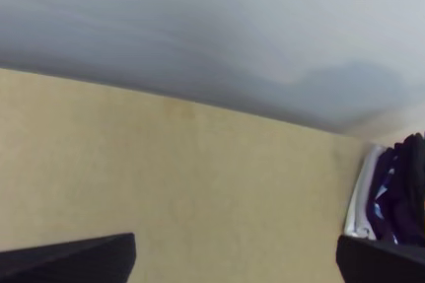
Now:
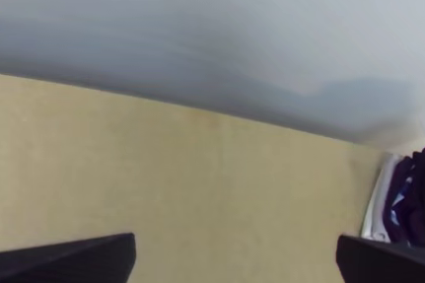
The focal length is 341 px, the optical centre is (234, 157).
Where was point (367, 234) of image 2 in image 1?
[350, 229]
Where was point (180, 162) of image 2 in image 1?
[153, 155]
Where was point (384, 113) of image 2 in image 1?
[367, 104]
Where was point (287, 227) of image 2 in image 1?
[268, 222]
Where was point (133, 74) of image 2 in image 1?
[107, 62]
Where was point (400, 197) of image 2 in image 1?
[383, 190]
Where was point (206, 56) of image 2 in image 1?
[183, 43]
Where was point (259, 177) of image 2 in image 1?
[238, 170]
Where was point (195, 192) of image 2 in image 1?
[169, 187]
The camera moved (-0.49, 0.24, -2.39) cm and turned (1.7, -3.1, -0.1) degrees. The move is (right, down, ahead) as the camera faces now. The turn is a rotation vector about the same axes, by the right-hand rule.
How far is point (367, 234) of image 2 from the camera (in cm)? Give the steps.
Same point in image 1: (350, 229)
Lens distortion: too large to triangulate
Depth ≈ 52.6 cm
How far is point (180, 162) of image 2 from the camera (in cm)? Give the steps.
Same point in image 1: (153, 155)
Lens distortion: small
Corrected for the turn = (153, 155) rotated by (-1.7, 3.1, 0.1) degrees = (172, 165)
Parallax in x = 172 − 180 = -8 px, too small to triangulate
Depth ≈ 36.9 cm
